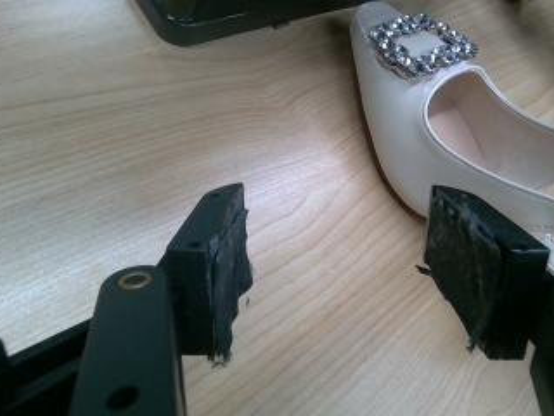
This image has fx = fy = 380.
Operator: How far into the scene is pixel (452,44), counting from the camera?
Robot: 7.8 inches
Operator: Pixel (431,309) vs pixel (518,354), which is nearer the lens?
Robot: pixel (518,354)
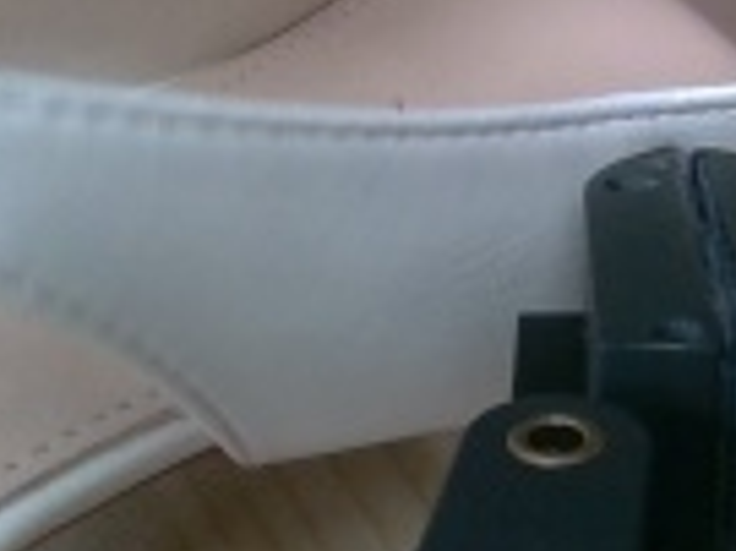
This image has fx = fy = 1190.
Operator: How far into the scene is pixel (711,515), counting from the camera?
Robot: 3.0 inches
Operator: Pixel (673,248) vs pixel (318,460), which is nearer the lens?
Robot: pixel (673,248)
